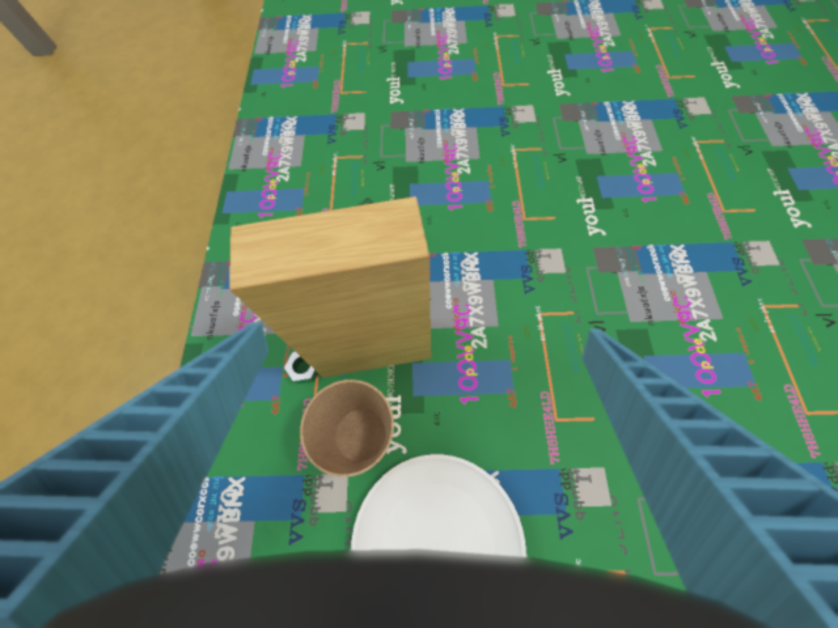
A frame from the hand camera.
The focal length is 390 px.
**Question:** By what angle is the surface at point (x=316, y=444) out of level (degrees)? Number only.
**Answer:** 79

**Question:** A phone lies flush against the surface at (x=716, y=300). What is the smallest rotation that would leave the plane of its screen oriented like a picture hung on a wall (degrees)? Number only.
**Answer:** 90

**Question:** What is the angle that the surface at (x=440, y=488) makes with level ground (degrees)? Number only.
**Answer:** 3

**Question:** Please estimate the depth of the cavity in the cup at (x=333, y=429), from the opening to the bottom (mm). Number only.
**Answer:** 69

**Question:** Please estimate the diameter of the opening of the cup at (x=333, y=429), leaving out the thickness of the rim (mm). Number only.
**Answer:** 78

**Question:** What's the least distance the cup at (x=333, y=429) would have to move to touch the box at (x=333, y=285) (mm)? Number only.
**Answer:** 27

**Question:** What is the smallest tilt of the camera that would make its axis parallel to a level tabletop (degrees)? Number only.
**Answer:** 67

